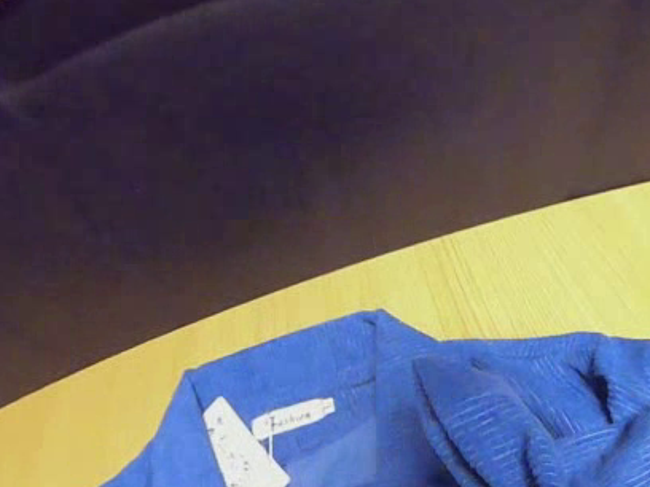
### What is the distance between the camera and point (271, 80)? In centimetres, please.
25.2

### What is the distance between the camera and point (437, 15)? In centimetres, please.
23.0

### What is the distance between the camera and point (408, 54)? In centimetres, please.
25.0

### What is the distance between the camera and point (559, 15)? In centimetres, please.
22.3

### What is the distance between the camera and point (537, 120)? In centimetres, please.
28.0

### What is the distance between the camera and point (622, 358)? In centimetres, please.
20.7

